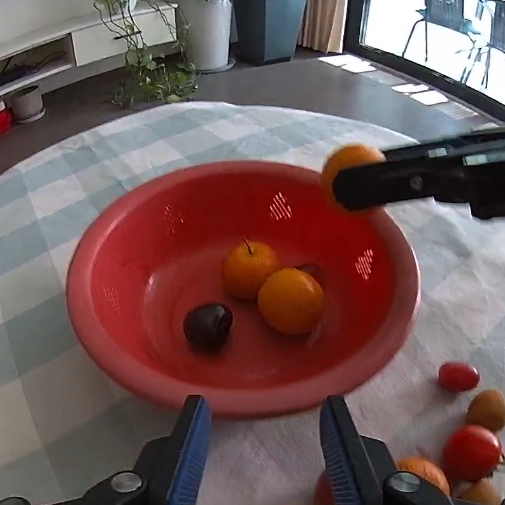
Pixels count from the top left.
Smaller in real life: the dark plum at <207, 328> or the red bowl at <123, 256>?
The dark plum.
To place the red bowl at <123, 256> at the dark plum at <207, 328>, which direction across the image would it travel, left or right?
Right.
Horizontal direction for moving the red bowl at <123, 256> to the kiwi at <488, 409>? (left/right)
Right.
